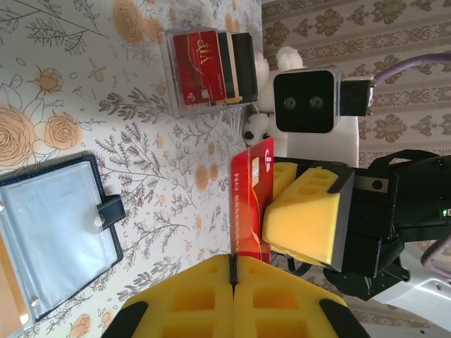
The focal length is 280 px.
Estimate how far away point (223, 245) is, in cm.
47.6
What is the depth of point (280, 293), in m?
0.07
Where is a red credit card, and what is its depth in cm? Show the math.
Location: (198, 55)
Opposite edges: (194, 32), (205, 102)
Span in the image = sqrt((205 - 194)^2 + (102 - 32)^2) = 71 px
Real span: about 8.5 cm
Depth = focal length * real span / span in the image = 280 * 8.5 / 71 = 33.5 cm
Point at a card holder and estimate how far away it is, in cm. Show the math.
Location: (58, 216)
Opposite edges: (45, 167), (80, 290)
Span in the image = sqrt((80 - 45)^2 + (290 - 167)^2) = 128 px
Real span: about 10.0 cm
Depth = focal length * real span / span in the image = 280 * 10.0 / 128 = 21.9 cm
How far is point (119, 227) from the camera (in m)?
0.27
